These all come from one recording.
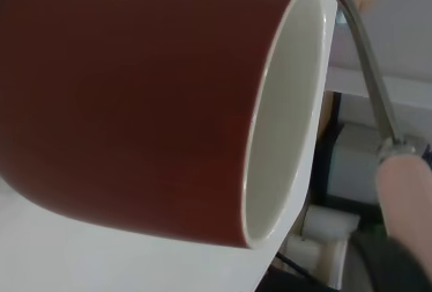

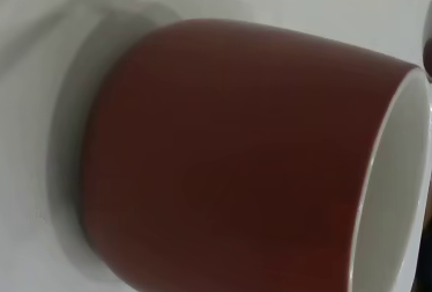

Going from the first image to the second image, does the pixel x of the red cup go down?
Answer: no
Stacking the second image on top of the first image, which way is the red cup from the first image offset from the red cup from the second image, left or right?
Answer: left
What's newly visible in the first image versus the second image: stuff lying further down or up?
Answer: down
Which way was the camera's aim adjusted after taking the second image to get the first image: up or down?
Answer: down
